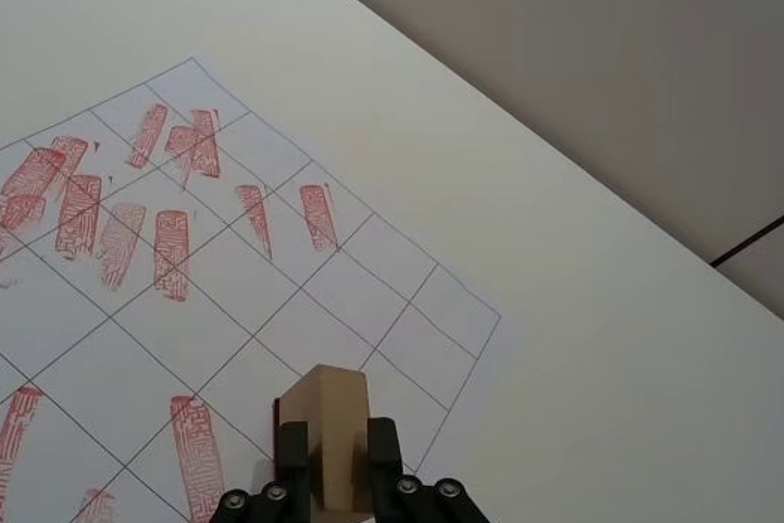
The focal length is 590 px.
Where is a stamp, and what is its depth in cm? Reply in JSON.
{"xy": [194, 438], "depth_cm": 19.5}
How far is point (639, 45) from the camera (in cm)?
35.5
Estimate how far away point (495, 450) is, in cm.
24.2
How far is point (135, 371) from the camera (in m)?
0.20
